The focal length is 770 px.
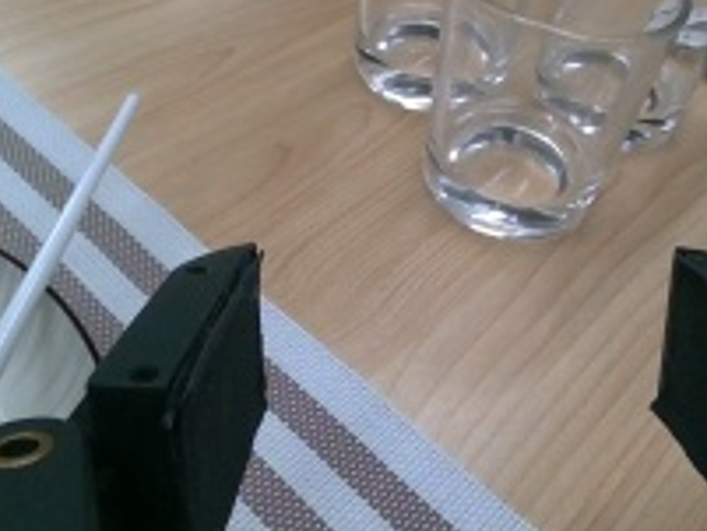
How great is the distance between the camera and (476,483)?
0.665ft

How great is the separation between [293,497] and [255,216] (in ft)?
0.336

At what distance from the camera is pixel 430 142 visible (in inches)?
10.53

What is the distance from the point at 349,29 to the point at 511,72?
0.484ft

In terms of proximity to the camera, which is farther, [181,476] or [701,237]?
[701,237]

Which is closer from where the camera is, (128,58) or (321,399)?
(321,399)

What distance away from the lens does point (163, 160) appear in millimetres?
277

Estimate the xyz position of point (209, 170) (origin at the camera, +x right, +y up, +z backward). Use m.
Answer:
(-0.051, 0.034, -0.276)

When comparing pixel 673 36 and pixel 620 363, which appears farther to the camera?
pixel 620 363

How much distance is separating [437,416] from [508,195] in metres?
0.081

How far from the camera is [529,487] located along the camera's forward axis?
0.665ft

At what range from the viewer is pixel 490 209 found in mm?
259

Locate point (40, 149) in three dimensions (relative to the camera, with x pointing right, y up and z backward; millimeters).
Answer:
(-110, 41, -275)

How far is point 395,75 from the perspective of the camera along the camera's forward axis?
0.306 metres

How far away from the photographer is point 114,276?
23.9cm

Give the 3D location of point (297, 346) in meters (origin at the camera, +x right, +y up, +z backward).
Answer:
(-0.016, -0.024, -0.227)

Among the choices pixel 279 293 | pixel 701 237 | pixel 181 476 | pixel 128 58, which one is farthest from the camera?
pixel 128 58

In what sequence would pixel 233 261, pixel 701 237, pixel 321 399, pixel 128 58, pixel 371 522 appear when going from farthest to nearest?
1. pixel 128 58
2. pixel 701 237
3. pixel 321 399
4. pixel 371 522
5. pixel 233 261

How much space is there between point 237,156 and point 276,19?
0.315ft

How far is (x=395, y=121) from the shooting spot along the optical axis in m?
0.304

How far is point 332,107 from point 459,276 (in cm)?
9.6

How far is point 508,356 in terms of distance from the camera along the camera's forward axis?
0.231 meters
